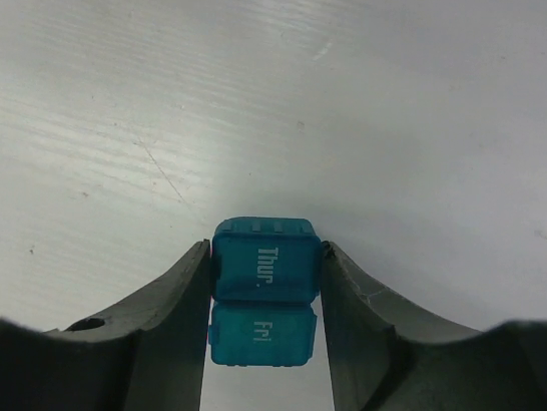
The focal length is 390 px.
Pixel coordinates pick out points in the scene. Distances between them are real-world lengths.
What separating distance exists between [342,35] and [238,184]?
0.08 meters

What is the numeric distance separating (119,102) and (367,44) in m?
0.11

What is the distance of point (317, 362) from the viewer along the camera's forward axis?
200 millimetres

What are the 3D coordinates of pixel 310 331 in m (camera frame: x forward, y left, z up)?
(0.148, -0.014, -0.048)

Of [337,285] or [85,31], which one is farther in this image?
[85,31]

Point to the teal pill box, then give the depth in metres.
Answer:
[261,299], 0.143 metres

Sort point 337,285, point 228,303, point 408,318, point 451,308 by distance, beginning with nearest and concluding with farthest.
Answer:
point 408,318 < point 337,285 < point 228,303 < point 451,308

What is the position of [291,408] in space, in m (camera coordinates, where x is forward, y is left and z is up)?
(0.206, -0.009, -0.108)

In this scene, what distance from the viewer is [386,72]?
16.7 centimetres

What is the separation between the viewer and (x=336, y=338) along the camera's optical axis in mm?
112

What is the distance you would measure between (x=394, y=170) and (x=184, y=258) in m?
0.10

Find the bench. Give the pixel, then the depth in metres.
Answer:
[433,93], 0.169 metres

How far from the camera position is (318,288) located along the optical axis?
14.4cm

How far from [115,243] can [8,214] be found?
0.05m

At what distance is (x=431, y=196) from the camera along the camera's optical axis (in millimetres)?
180

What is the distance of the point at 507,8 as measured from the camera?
162 mm

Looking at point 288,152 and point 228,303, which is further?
point 288,152

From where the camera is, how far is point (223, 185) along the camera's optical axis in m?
0.18

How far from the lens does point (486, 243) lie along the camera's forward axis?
0.18 meters
